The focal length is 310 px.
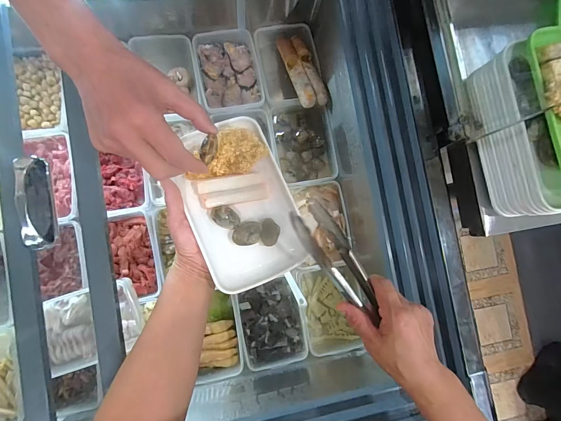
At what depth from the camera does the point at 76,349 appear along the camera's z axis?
1.871 feet

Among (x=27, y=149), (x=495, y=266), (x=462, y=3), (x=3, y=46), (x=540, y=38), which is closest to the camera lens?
(x=540, y=38)

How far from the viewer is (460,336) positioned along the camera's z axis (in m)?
0.446

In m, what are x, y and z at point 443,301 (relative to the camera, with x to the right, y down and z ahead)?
(0.239, 0.134, 0.461)

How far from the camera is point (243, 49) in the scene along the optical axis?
0.727 meters

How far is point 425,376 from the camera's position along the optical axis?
0.320m

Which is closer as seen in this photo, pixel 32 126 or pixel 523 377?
pixel 32 126

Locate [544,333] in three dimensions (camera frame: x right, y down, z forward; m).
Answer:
(1.226, 0.573, 1.460)

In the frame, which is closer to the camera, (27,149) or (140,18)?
(27,149)

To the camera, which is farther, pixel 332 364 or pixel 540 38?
pixel 332 364

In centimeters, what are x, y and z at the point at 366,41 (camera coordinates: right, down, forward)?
(14.2, -28.1, 52.3)

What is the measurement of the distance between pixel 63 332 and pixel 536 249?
1.806 metres

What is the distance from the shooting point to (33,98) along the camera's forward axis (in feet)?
2.098

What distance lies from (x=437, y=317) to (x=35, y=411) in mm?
557

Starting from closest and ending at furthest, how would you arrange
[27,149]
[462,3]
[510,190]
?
[510,190]
[462,3]
[27,149]

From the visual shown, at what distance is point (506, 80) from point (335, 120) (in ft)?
1.049

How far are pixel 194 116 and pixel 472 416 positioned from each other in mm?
414

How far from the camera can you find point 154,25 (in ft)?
2.281

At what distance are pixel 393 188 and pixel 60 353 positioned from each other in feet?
2.113

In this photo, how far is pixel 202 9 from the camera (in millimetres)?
706

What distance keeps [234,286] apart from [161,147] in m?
0.187

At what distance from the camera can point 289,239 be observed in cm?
41.4

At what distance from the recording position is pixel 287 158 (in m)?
0.713
